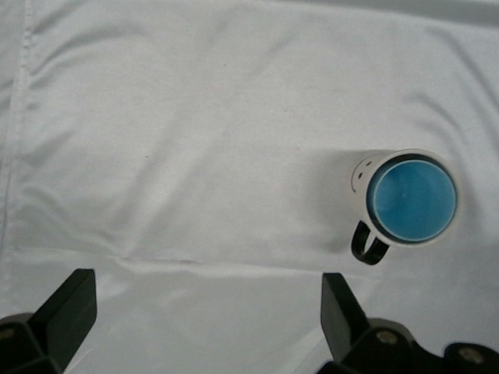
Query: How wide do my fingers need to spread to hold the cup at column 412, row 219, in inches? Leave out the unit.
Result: 3.5
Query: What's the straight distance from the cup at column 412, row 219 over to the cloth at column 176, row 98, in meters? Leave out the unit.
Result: 0.281
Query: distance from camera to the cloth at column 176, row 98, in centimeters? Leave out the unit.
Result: 44.9
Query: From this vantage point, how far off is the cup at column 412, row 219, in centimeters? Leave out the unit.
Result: 36.6
